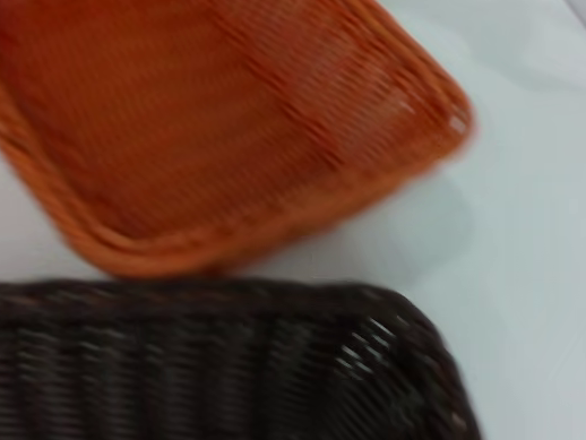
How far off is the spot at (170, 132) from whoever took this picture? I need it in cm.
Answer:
It's roughly 43.9 centimeters from the lens.
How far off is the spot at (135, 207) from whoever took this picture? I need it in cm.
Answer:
It's roughly 40.3 centimeters from the lens.
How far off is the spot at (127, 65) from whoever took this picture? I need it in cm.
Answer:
It's roughly 46.4 centimeters from the lens.
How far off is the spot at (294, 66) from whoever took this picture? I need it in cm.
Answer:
It's roughly 47.3 centimeters from the lens.
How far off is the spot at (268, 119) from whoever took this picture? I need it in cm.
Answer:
It's roughly 46.3 centimeters from the lens.
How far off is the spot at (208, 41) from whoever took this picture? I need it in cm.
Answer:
It's roughly 49.1 centimeters from the lens.
